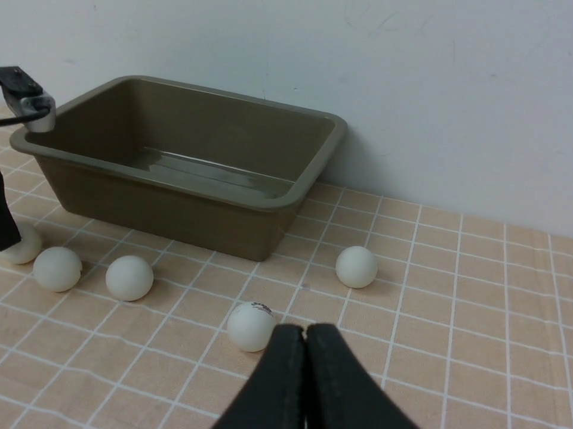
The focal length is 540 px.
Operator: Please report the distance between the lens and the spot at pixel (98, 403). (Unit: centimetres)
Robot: Around 39.7 centimetres.
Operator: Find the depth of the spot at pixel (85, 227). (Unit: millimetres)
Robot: Roughly 577 millimetres.
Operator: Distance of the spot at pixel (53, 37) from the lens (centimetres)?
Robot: Looks like 73.0 centimetres.
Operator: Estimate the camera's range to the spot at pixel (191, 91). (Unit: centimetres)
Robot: Roughly 67.7 centimetres from the viewpoint.
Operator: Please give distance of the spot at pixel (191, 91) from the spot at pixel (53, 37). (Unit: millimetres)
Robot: My estimate is 216 millimetres.
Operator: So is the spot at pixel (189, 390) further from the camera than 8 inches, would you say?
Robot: Yes
